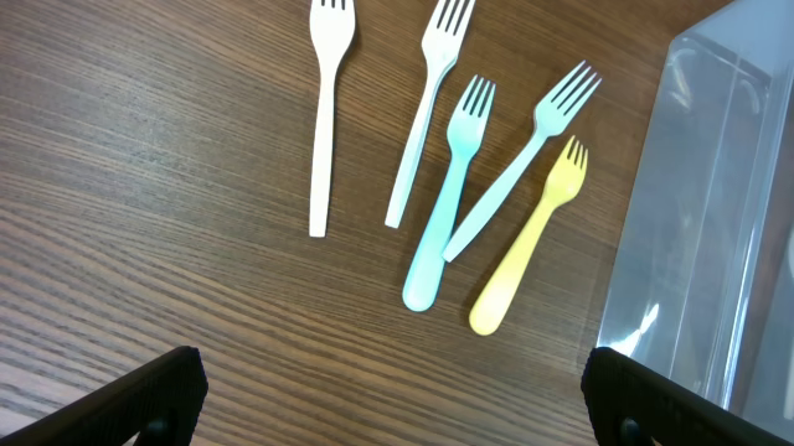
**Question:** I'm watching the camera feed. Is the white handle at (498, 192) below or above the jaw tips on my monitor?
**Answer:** above

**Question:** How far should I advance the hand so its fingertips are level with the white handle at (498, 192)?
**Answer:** 0.185 m

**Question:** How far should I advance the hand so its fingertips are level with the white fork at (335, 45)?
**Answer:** 0.201 m

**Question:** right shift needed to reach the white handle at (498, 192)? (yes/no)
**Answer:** yes

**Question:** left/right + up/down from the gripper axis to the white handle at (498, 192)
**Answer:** right: 0.069 m, then down: 0.030 m

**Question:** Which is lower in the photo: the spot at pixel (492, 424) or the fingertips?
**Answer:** the spot at pixel (492, 424)

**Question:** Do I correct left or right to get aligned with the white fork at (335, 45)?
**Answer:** left

